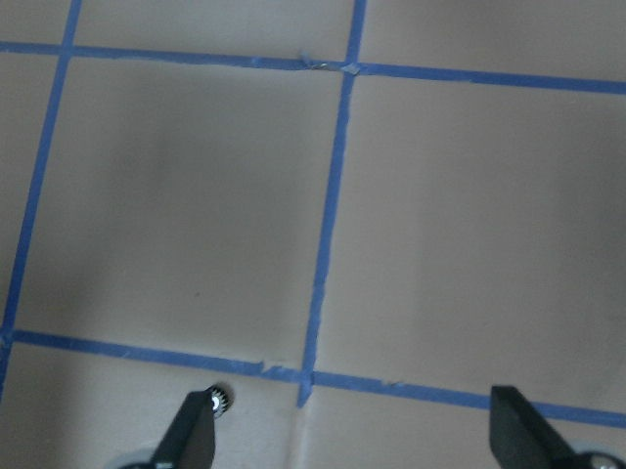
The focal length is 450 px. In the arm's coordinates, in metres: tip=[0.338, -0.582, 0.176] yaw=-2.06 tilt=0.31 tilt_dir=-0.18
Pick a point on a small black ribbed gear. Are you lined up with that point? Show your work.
Small black ribbed gear: pixel (220, 398)
Where the gripper would land: (357, 362)
Offset right in the picture ≈ -0.100 m
Offset up in the picture ≈ -0.024 m
Picture right, in the arm's axes = (cos(yaw), sin(yaw)) = (cos(-2.06), sin(-2.06)) = (-0.470, -0.883)
Picture up, in the arm's axes = (-sin(yaw), cos(yaw)) = (0.883, -0.470)
Move = offset right × picture right + offset up × picture up = -0.100 × (-0.470, -0.883) + (-0.024) × (0.883, -0.470) = (0.026, 0.100) m
Target = tip + move = (0.338, -0.582) + (0.026, 0.100) = (0.364, -0.482) m
Distance to move = √(0.026² + 0.100²) = 0.103 m
Lined up (within 0.02 m)? 0.103 ≥ 0.02, so no
